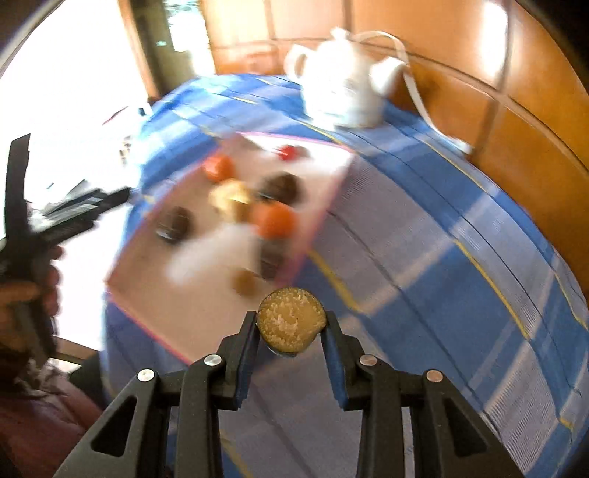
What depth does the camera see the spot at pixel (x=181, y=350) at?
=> Around 7.0 inches.
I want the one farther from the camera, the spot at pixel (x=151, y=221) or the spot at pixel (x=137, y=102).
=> The spot at pixel (x=137, y=102).
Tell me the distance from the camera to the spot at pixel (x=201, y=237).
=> Around 9.7 inches.
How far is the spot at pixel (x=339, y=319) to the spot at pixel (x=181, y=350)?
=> Around 5.8 inches.
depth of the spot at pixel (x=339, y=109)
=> Around 12.5 inches.
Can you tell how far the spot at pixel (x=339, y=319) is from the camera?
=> Around 7.4 inches.
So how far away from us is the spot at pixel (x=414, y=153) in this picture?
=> Around 12.0 inches.
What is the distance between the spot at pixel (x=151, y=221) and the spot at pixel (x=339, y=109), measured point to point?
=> Around 13.3 inches.
